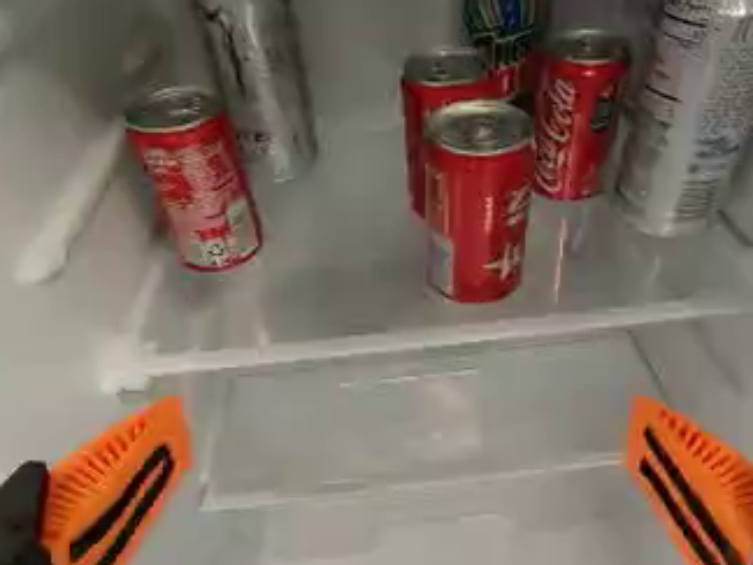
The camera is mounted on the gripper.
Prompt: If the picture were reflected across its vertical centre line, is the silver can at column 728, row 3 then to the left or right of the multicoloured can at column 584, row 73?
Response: Left

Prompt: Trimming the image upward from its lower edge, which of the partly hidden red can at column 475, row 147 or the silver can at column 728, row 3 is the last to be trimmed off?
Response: The silver can

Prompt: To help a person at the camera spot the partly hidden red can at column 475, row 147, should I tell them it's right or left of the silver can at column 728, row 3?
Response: Left

